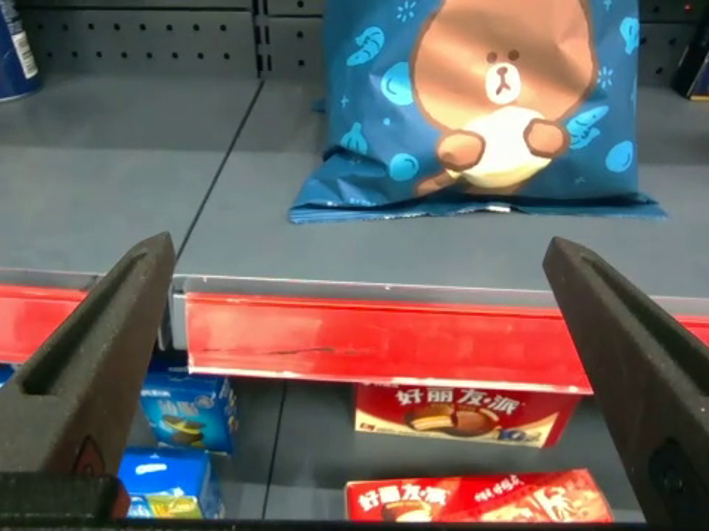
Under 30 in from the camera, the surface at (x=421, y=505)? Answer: Yes
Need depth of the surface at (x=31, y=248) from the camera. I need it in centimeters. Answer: 24 cm
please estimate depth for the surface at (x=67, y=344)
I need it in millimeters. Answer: 81 mm
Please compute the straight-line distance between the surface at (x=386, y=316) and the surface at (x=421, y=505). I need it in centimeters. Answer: 31 cm
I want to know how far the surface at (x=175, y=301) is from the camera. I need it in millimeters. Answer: 229 mm
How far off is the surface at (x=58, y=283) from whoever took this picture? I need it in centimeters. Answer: 23 cm
